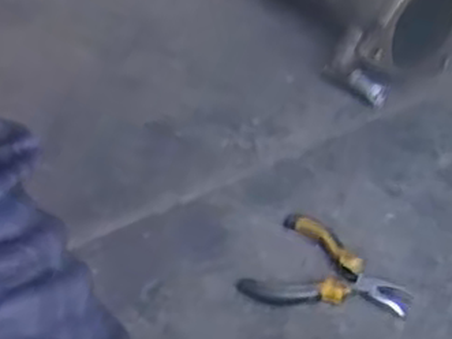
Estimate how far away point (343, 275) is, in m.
0.609
